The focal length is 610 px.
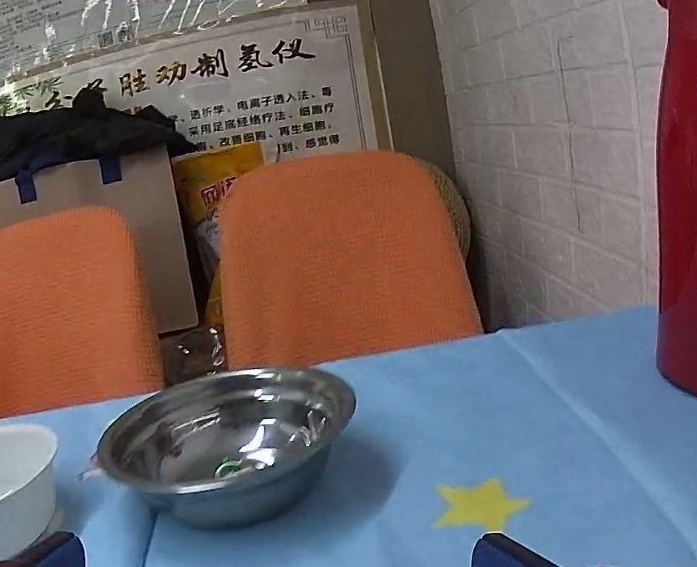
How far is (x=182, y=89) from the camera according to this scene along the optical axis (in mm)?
1306

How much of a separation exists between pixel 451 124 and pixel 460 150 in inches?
2.94

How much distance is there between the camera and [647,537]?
0.805 feet

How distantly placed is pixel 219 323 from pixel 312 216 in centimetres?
40.5

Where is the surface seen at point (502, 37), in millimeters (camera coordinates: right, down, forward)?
(255, -406, 949)

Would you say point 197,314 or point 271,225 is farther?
point 197,314

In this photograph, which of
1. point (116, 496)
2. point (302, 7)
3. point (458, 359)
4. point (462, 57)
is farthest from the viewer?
point (302, 7)

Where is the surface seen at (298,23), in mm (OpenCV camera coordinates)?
(-96, -574, 1286)

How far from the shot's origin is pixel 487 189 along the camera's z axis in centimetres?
119.9

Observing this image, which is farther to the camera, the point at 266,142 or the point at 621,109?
the point at 266,142

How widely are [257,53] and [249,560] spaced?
1.218m

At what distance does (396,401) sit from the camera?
420 mm

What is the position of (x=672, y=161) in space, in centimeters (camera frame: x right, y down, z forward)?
(21.5, -8.7, 37.0)

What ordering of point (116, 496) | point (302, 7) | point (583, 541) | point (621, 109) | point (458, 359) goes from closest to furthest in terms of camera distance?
point (583, 541)
point (116, 496)
point (458, 359)
point (621, 109)
point (302, 7)

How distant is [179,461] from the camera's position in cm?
35.0

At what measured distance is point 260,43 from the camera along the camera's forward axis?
1293 millimetres

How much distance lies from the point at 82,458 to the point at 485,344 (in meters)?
0.322

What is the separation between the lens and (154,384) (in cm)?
86.3

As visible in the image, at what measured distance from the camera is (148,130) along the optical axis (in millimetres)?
1143

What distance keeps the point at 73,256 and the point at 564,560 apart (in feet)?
2.756

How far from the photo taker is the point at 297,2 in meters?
1.273

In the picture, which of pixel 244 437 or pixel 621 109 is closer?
pixel 244 437

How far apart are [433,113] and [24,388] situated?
39.89 inches
